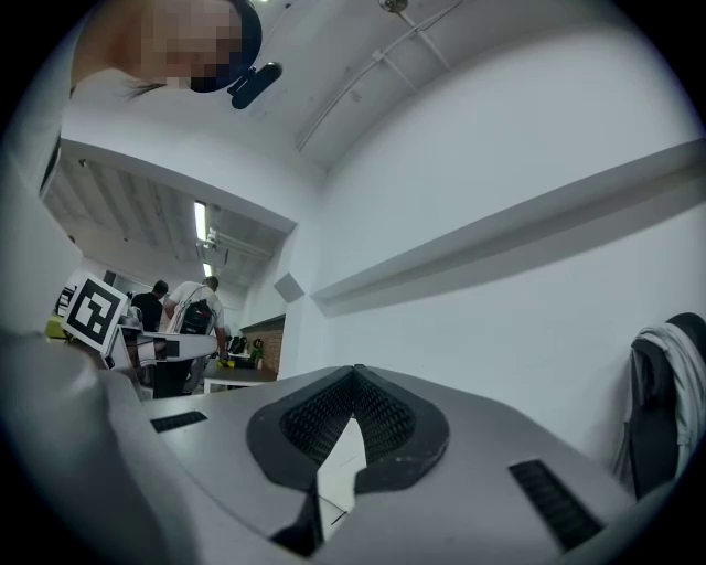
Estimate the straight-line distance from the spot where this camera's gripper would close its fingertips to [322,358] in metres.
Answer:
1.170

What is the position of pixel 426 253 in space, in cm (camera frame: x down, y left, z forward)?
(-12.0, -29.4, 64.0)

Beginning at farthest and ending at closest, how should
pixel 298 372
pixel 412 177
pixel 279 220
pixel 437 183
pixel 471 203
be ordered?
pixel 279 220, pixel 298 372, pixel 412 177, pixel 437 183, pixel 471 203

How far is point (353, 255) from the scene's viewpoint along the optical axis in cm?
91.5

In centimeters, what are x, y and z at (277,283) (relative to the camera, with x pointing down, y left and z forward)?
(0.1, 66.2, 137.1)

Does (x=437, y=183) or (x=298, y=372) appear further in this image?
(x=298, y=372)

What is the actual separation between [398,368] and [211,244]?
164.24 inches

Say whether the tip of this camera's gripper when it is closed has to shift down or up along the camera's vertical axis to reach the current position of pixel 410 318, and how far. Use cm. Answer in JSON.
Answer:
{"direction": "down", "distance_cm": 10.7}

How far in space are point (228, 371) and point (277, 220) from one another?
5.365 ft

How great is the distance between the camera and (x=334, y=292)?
1156mm

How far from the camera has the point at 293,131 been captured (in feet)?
5.252

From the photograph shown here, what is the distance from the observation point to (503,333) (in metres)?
0.426

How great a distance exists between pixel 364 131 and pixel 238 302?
6.859 metres

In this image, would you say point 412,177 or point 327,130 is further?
point 327,130

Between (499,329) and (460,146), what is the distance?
0.766 meters

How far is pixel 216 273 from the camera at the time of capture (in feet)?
16.526

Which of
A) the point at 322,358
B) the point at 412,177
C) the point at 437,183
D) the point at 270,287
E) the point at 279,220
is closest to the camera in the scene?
the point at 437,183

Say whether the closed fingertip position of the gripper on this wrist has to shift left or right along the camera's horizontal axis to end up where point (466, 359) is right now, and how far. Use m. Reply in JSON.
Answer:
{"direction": "right", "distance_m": 0.403}

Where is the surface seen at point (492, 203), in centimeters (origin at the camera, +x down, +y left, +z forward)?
(-25.2, -43.9, 40.9)

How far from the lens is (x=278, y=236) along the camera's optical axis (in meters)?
3.230

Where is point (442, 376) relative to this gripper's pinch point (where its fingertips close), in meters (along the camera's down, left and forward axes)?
(0.300, -0.341, 0.428)

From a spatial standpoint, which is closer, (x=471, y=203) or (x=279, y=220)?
(x=471, y=203)

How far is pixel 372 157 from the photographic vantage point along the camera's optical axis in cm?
112.5

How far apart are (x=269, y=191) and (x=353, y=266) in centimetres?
115.4

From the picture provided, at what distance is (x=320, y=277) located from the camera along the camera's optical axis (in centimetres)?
114.9

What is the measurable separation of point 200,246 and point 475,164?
4.904 metres

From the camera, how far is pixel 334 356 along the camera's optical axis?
1.046 meters
